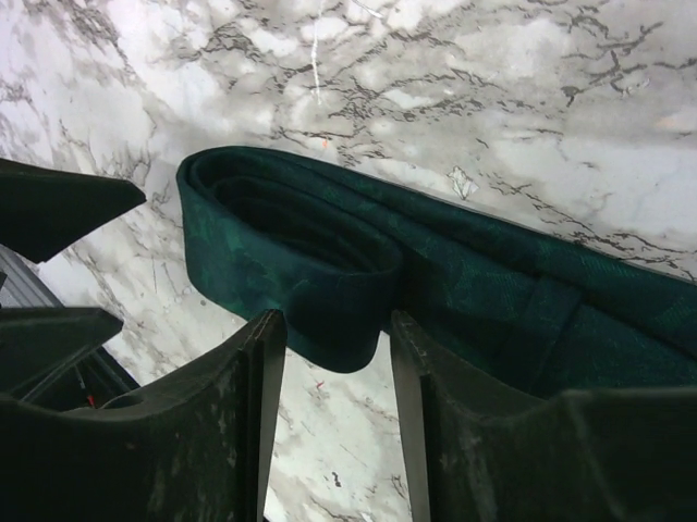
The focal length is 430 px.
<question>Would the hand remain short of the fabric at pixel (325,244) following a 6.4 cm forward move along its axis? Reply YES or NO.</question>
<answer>NO</answer>
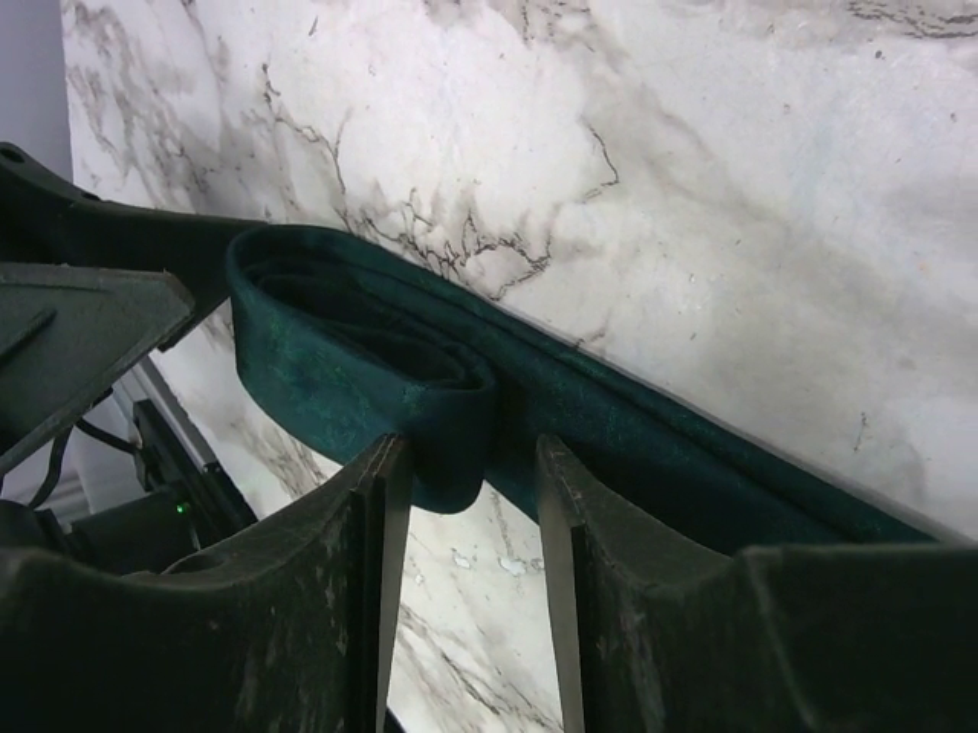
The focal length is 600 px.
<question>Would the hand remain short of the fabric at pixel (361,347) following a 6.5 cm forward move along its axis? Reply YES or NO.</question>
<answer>NO</answer>
